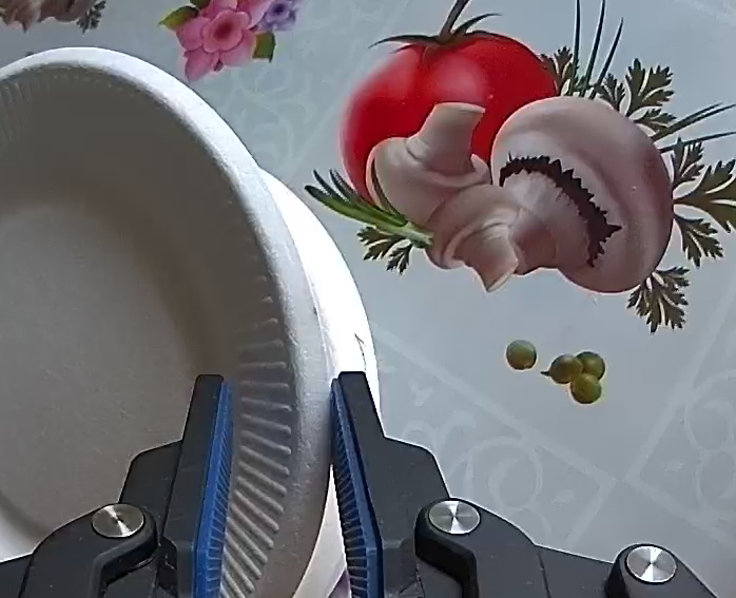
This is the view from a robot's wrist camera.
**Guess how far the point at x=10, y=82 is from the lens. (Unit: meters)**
0.143 meters.

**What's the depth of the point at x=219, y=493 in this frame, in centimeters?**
9.2 centimeters.

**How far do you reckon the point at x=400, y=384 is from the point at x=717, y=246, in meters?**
0.090 meters.

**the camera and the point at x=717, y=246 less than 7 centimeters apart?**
No.

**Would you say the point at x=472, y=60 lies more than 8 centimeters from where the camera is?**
Yes.

